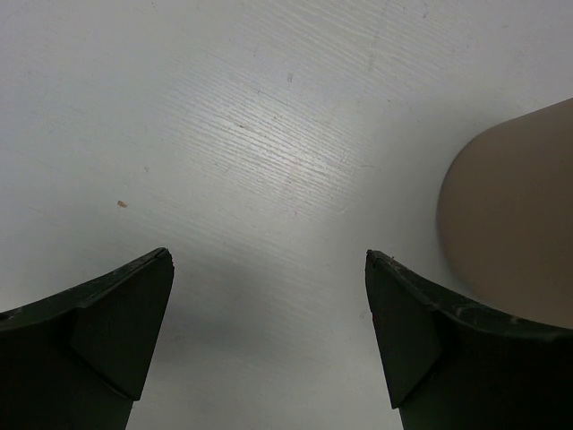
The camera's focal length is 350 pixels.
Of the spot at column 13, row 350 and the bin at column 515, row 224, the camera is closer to the spot at column 13, row 350.
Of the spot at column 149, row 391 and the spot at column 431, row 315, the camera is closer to the spot at column 431, row 315.
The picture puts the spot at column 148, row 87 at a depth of 24.5 cm.
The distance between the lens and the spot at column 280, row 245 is 26.5 cm.
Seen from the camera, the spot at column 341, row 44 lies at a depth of 26.3 cm.
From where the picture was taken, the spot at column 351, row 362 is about 27.8 cm away.
